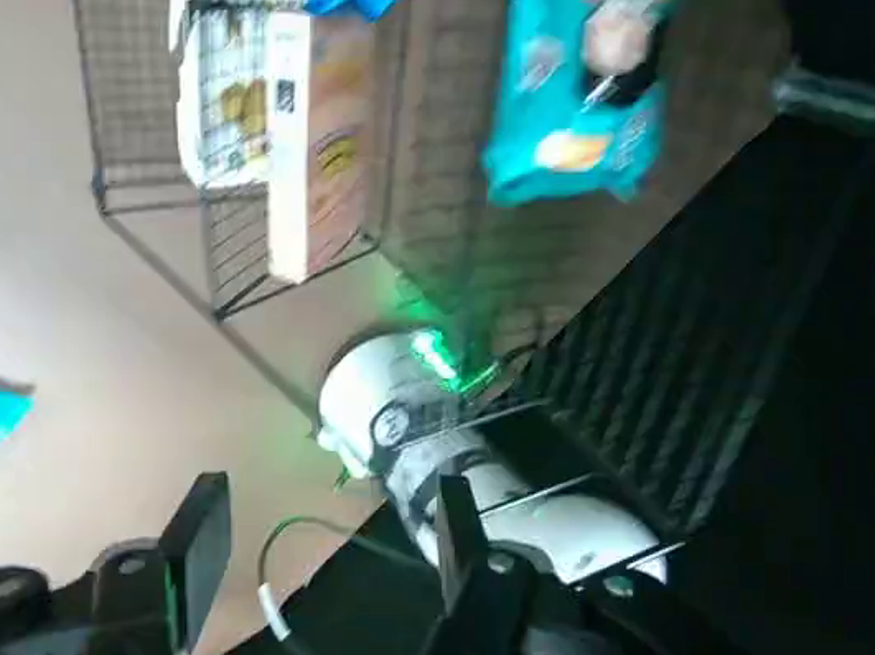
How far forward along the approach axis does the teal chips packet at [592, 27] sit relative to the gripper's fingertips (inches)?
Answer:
Close to 1.4 in.
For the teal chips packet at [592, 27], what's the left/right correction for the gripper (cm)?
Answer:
Approximately 7.0 cm right.
